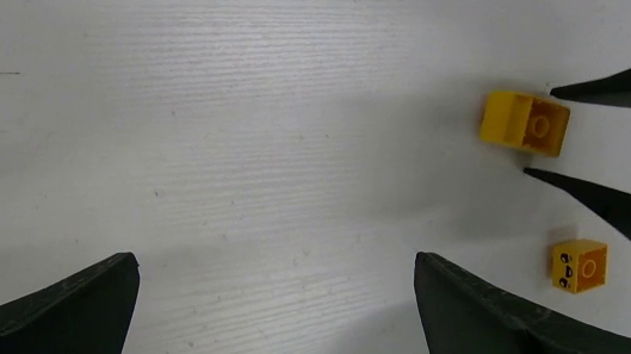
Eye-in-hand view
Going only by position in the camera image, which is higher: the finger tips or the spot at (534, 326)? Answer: The finger tips
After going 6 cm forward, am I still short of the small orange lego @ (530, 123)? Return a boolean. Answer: True
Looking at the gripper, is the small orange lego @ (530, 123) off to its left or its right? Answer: right
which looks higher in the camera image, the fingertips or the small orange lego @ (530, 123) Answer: The small orange lego @ (530, 123)
